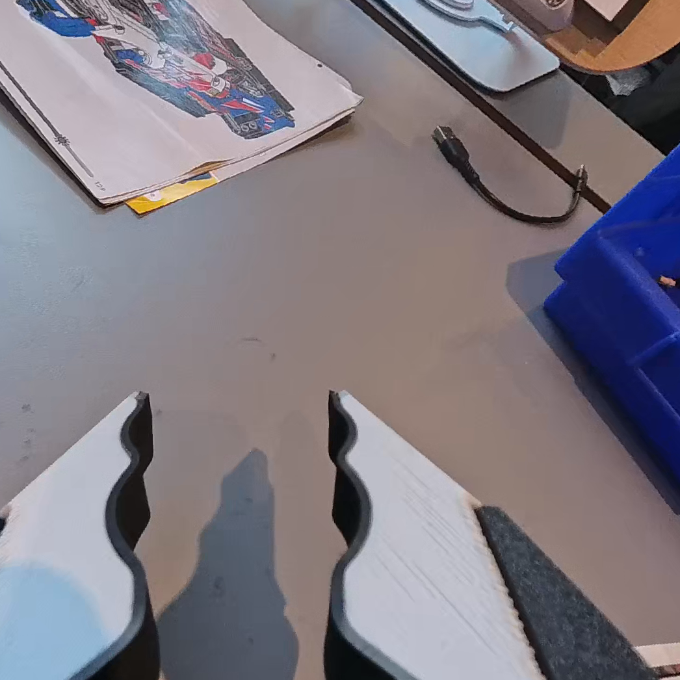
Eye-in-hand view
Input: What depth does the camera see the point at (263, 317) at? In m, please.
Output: 0.232 m.
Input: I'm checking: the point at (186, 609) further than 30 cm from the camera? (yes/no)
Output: No.
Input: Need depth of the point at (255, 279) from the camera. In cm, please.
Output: 24.3 cm.
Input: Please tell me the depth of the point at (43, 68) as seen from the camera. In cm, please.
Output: 25.0 cm.
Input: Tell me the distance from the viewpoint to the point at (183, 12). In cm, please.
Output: 34.0 cm.
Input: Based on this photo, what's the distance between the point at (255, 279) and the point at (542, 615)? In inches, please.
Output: 7.6 in.
